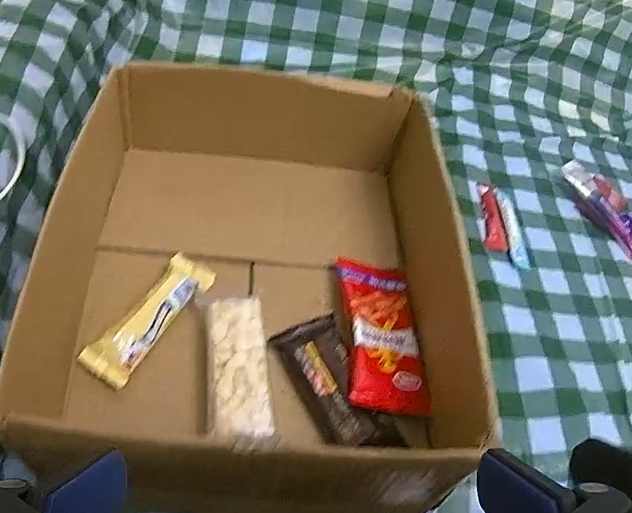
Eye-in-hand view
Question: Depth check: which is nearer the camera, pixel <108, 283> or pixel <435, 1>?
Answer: pixel <108, 283>

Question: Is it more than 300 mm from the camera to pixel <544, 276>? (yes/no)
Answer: Yes

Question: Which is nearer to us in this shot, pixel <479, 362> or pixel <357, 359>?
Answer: pixel <479, 362>

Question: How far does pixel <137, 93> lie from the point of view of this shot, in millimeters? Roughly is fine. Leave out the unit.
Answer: 470

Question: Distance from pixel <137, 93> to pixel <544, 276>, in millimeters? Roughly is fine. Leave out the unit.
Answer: 443

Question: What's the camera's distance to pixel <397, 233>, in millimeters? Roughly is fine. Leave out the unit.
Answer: 497

